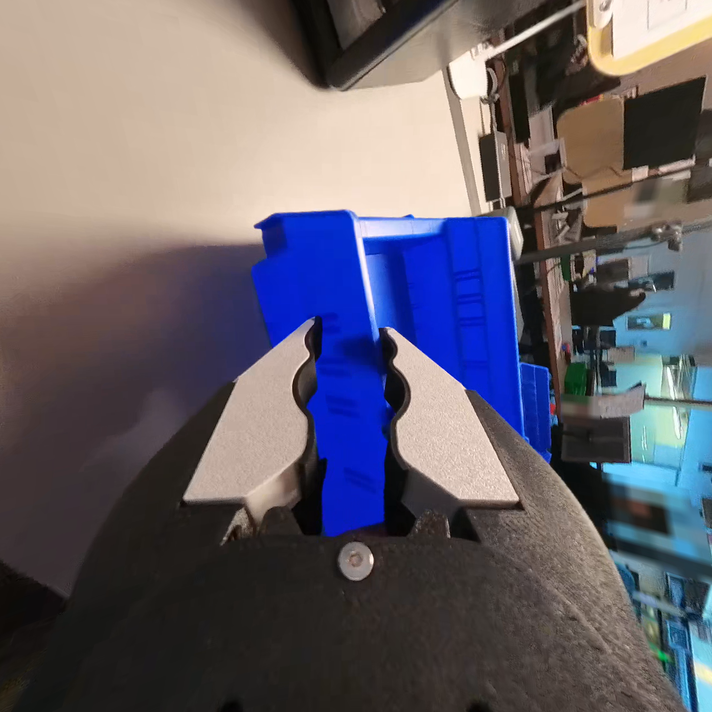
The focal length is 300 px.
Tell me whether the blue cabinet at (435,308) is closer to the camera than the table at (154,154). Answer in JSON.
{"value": false}
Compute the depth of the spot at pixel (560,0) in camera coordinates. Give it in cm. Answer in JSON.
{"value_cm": 124.1}
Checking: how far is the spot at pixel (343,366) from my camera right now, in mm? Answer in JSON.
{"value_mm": 148}
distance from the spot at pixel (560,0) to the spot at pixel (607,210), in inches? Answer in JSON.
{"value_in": 37.6}
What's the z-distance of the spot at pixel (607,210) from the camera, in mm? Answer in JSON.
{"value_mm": 1643}
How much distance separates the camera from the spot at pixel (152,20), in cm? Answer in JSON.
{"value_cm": 15.0}
